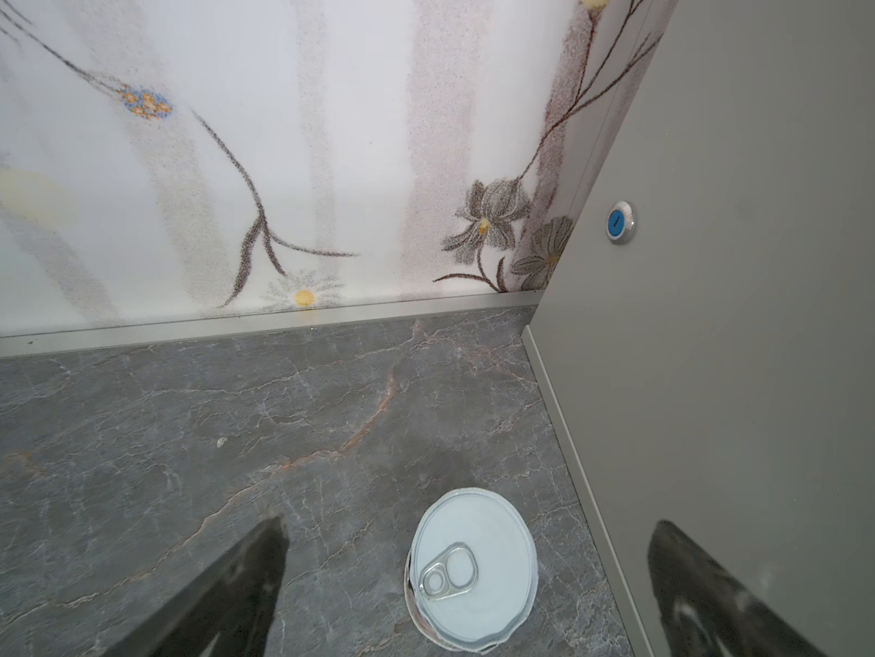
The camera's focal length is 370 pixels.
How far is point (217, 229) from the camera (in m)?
0.308
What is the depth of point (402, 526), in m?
0.267
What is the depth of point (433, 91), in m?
0.281
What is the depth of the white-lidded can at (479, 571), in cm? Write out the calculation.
True size ~ 7.5 cm
Opposite edges: (407, 560), (537, 580)
Apparent size = sqrt((537 - 407)**2 + (580 - 560)**2) = 132 px
Distance = focal length * true size / apparent size = 370 * 7.5 / 132 = 21.0 cm
